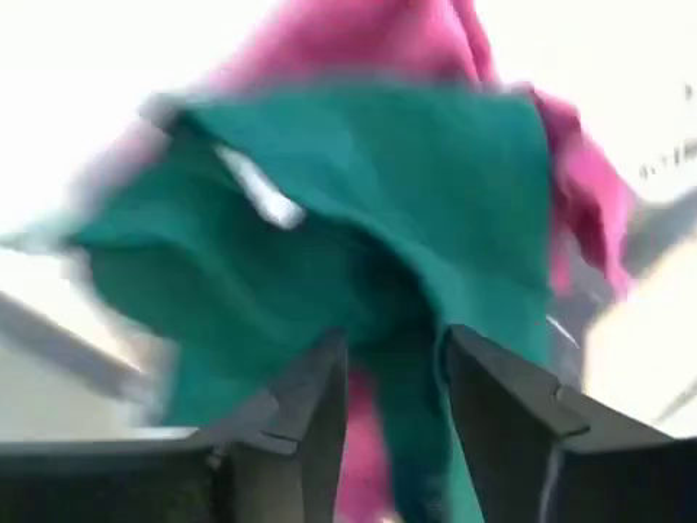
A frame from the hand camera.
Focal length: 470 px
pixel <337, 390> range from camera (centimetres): 8
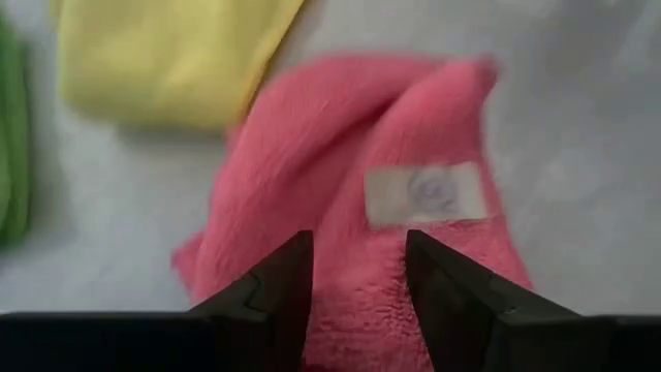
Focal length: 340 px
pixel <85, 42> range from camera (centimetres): 14
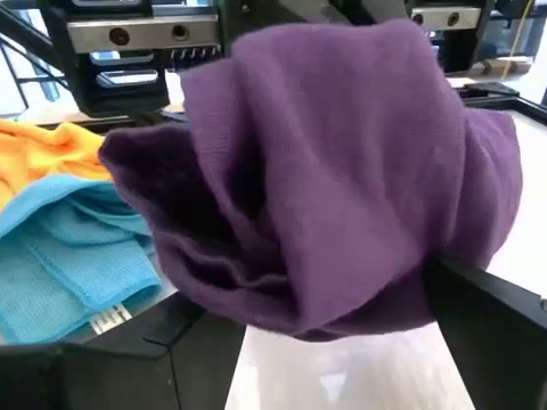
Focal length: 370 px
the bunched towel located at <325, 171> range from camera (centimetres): 7
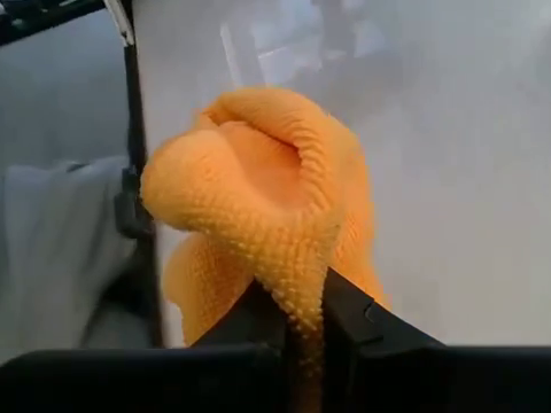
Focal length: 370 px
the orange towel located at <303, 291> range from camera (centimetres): 8
